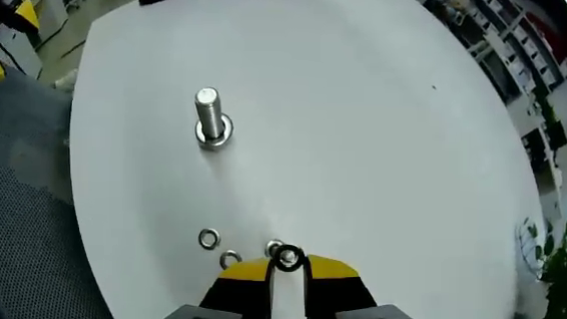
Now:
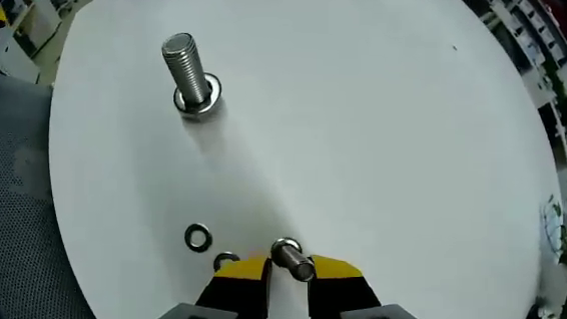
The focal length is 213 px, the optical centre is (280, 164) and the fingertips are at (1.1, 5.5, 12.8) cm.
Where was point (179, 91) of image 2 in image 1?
[200, 126]
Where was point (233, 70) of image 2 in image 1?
[240, 96]
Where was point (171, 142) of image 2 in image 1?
[188, 165]
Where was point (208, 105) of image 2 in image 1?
[222, 140]
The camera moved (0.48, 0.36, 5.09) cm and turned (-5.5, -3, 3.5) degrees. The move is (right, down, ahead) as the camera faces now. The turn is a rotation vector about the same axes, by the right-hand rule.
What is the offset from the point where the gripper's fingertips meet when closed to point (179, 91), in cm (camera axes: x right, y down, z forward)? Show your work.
Match in image 1: (200, 126)
Lens distortion: too large to triangulate
Depth by eye: about 13.7 cm
Right of the camera: about -7.4 cm
Down from the camera: about -5.4 cm
From the fingertips = (right, down, depth) - fingertips = (-7.4, -5.4, 13.7) - (1.1, 5.5, 12.8) = (-8.5, -10.9, 0.9) cm
Between the fingers? no
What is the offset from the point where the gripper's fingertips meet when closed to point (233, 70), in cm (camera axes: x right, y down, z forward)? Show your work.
Match in image 1: (240, 96)
Lens distortion: too large to triangulate
Depth by eye: about 16.3 cm
Right of the camera: about -3.9 cm
Down from the camera: about -7.9 cm
From the fingertips = (right, down, depth) - fingertips = (-3.9, -7.9, 16.3) - (1.1, 5.5, 12.8) = (-5.0, -13.4, 3.5) cm
Between the fingers? no
